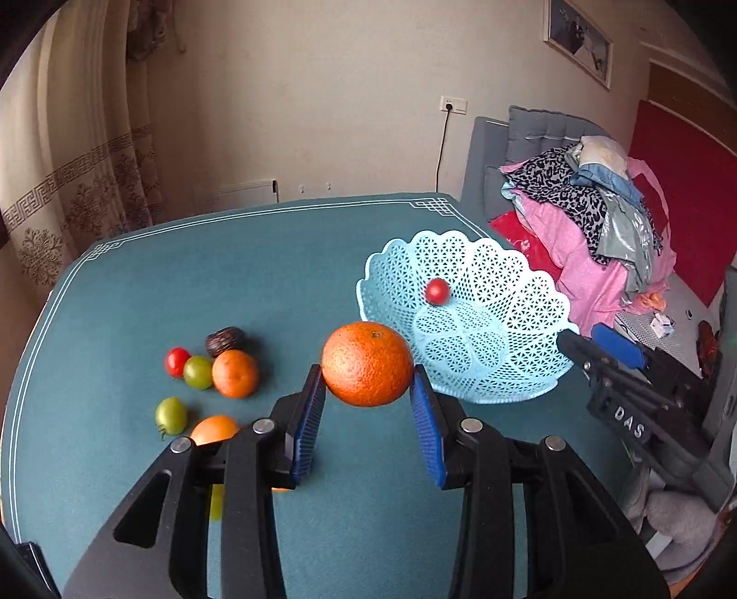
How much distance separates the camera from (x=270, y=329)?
0.277m

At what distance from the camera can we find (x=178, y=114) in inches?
34.04

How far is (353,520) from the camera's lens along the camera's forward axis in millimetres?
156

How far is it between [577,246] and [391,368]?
1.280 metres

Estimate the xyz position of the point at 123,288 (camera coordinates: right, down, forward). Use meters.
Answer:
(-0.339, -0.019, 0.291)

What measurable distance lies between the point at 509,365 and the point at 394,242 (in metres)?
0.176

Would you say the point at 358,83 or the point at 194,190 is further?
the point at 194,190

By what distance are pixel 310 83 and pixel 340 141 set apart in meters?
0.349

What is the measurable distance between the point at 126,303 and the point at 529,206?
159.4 cm

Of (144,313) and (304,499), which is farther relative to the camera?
(144,313)

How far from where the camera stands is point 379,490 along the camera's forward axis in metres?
0.175

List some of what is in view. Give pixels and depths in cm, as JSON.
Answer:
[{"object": "counter", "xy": [277, 258], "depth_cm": 36.3}, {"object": "light-blue lattice basket", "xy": [507, 383], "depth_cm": 22.5}]

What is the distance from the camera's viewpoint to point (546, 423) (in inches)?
8.27

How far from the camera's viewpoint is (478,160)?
1438 millimetres

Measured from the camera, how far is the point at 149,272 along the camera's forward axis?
32.0 cm

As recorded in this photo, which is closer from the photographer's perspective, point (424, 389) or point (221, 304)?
point (424, 389)

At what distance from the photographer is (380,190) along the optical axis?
1.518 metres

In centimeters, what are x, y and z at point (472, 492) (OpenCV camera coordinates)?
(2.4, 4.3, 5.0)
